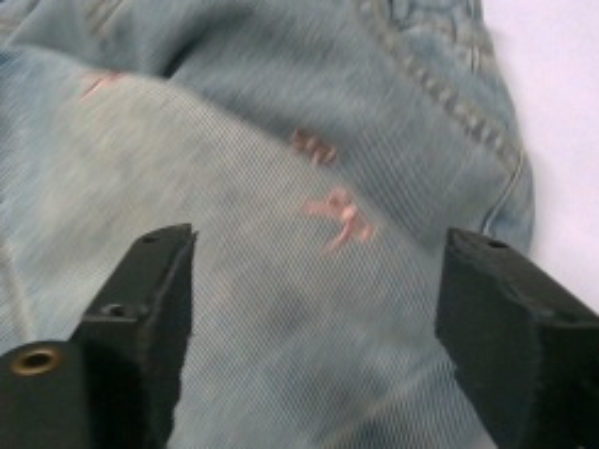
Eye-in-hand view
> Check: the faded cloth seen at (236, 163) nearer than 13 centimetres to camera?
no
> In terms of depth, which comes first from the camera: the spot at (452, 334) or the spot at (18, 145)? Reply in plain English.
The nearer one is the spot at (452, 334).
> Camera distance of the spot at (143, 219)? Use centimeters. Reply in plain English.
16.2 centimetres from the camera.
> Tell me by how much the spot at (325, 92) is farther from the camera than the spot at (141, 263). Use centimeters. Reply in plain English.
Close to 10.9 centimetres.
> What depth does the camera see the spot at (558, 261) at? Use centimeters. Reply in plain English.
Approximately 19.5 centimetres.
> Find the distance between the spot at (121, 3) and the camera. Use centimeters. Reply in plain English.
About 21.2 centimetres.
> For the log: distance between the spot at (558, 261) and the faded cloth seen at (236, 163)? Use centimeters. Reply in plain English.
Somewhere around 11.9 centimetres.
